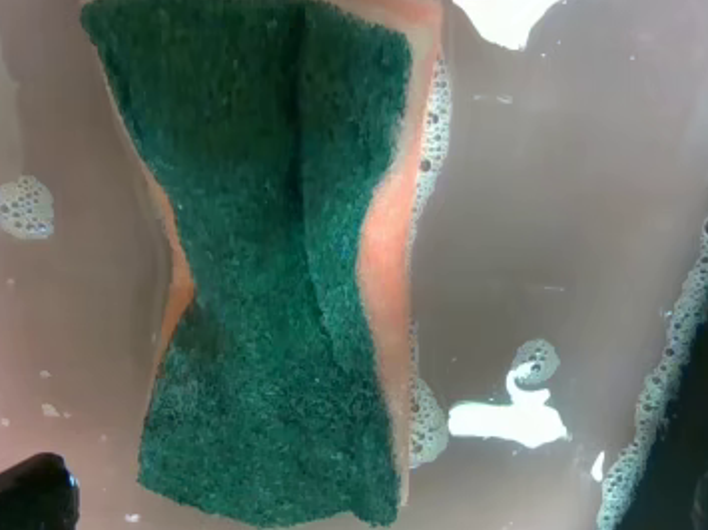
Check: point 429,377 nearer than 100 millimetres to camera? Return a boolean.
false

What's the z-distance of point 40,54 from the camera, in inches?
roughly 4.6 inches

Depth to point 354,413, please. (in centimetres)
roughly 10.9 centimetres

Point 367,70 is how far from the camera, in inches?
roughly 3.5 inches

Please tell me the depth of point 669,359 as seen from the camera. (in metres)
roughly 0.131 metres

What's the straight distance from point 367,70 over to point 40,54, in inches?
roughly 2.5 inches

